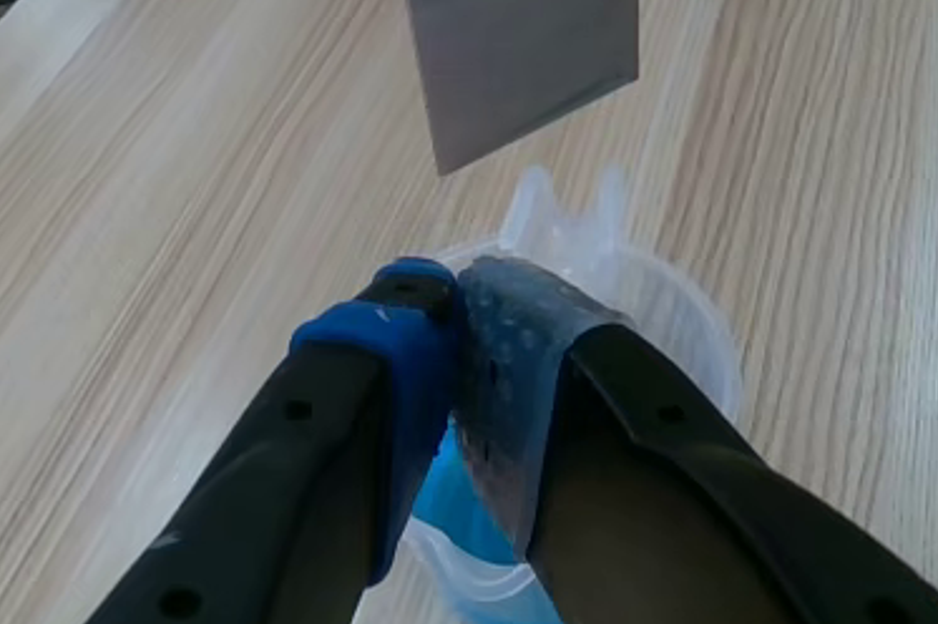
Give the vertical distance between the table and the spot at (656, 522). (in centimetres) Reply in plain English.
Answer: Its height is 20.3 centimeters.
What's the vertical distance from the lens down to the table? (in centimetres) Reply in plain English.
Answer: The camera is at 27.3 centimeters.
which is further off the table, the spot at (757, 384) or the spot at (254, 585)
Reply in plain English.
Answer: It's the spot at (254, 585).
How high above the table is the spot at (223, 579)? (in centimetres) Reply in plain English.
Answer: Its height is 21.9 centimeters.
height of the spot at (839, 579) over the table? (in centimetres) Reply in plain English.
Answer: It's 21.2 centimeters up.
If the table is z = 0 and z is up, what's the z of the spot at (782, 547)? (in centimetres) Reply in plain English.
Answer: Its height is 21.1 centimeters.
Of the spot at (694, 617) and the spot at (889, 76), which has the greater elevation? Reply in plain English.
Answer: It's the spot at (694, 617).
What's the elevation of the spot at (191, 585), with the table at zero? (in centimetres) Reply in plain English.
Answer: Its height is 21.9 centimeters.
